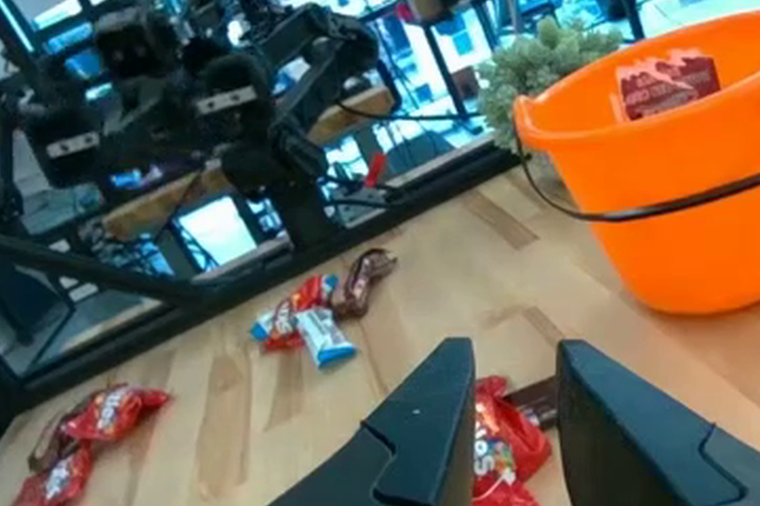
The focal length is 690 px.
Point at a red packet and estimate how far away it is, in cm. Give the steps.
Location: (662, 81)
Edges: (621, 96), (715, 66)
Apparent span = √((715 - 621)² + (96 - 66)²) = 99 px
Physical span ≈ 6.0 cm
Depth = focal length × physical span / apparent span = 690 × 6.0 / 99 = 41.8 cm
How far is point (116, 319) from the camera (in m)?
0.811
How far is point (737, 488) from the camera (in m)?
0.061
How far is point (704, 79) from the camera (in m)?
0.434
